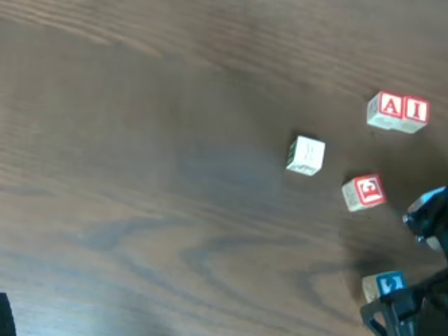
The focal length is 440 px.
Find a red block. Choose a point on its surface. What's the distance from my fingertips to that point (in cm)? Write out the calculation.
Where the fingertips would meet: pixel (207, 316), depth ≈ 9.5 cm
Red block: pixel (363, 192), depth ≈ 45.4 cm
Forward = object depth − fingertip depth = 45.4 − 9.5 = 35.9 cm
Right of the fingertips ≈ 15.9 cm
Down from the fingertips ≈ -0.1 cm
Straight-line distance = √(forward² + right² + down²) = √(35.9² + 15.9² + (-0.1)²) = 39.3 cm
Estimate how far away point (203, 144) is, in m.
0.477
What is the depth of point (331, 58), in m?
0.537
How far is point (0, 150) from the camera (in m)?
0.444
